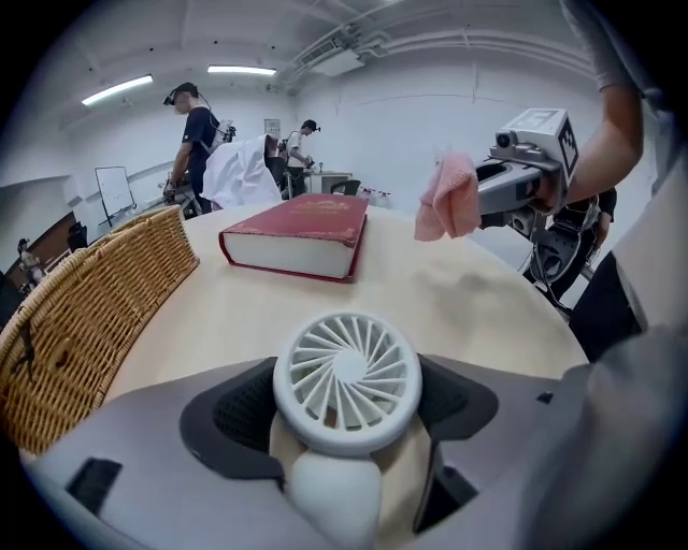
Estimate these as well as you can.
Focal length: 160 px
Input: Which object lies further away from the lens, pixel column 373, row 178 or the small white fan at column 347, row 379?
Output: pixel column 373, row 178
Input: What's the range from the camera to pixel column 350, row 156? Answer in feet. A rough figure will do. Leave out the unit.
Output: 9
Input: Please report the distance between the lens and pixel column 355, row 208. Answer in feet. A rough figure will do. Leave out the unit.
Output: 1
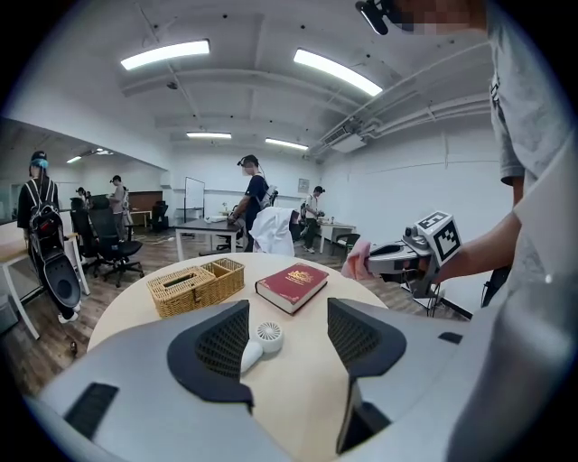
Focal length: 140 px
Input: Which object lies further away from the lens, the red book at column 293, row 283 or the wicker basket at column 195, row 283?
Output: red book
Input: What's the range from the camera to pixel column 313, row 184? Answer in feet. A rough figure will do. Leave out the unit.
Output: 17
